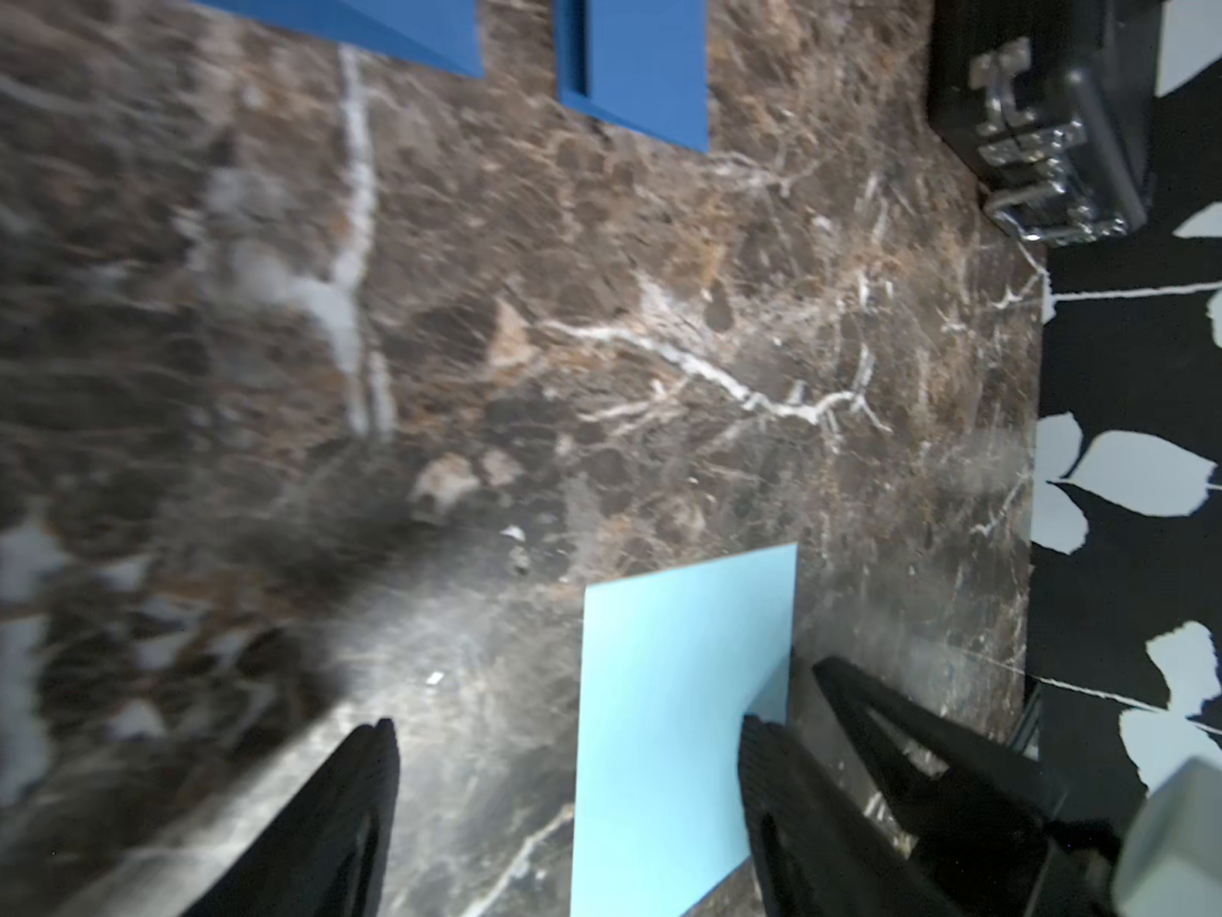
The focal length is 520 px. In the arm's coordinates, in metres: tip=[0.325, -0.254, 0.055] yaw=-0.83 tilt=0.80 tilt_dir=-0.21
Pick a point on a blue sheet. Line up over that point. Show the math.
Blue sheet: at (685, 662)
Going straight down, the gripper lands at: (471, 673)
Gap right in the picture: about 0.081 m
Gap up in the picture: about -0.020 m (as if seen from straight overhead; perspective puts the point's pixel above the landing spot)
Picture right, in the arm's axes = (cos(yaw), sin(yaw)) = (cos(-0.83), sin(-0.83)) = (0.675, -0.738)
Picture up, in the arm's axes = (-sin(yaw), cos(yaw)) = (0.738, 0.675)
Move = gap right * picture right + gap up * picture up = 0.081 * (0.675, -0.738) + (-0.020) * (0.738, 0.675) = (0.040, -0.073) m
New position = tip + move = (0.325, -0.254) + (0.040, -0.073) = (0.365, -0.327) m
Length of the move = sqrt(0.040^2 + (-0.073)^2) = 0.083 m
Lined up before moving (within 0.02 m)? 0.083 >= 0.02, so no
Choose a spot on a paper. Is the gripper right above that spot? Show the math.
Paper: at (628, 46)
Going straight down, the gripper lands at: (471, 673)
Gap right in the picture: about 0.044 m
Gap up in the picture: about 0.150 m
Picture right, in the arm's axes = (cos(yaw), sin(yaw)) = (cos(-0.83), sin(-0.83)) = (0.675, -0.738)
Picture up, in the arm's axes = (-sin(yaw), cos(yaw)) = (0.738, 0.675)
Move = gap right * picture right + gap up * picture up = 0.044 * (0.675, -0.738) + 0.150 * (0.738, 0.675) = (0.140, 0.069) m
New position = tip + move = (0.325, -0.254) + (0.140, 0.069) = (0.465, -0.185) m
Length of the move = sqrt(0.140^2 + 0.069^2) = 0.156 m
Lined up (within 0.02 m)? 0.156 >= 0.02, so no
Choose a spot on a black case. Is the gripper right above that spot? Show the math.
Black case: at (1041, 69)
Going straight down, the gripper lands at: (471, 673)
Gap right in the picture: about 0.266 m
Gap up in the picture: about 0.209 m
Picture right, in the arm's axes = (cos(yaw), sin(yaw)) = (cos(-0.83), sin(-0.83)) = (0.675, -0.738)
Picture up, in the arm's axes = (-sin(yaw), cos(yaw)) = (0.738, 0.675)
Move = gap right * picture right + gap up * picture up = 0.266 * (0.675, -0.738) + 0.209 * (0.738, 0.675) = (0.334, -0.055) m
New position = tip + move = (0.325, -0.254) + (0.334, -0.055) = (0.659, -0.309) m
Length of the move = sqrt(0.334^2 + (-0.055)^2) = 0.338 m
Lined up (within 0.02 m)? 0.338 >= 0.02, so no
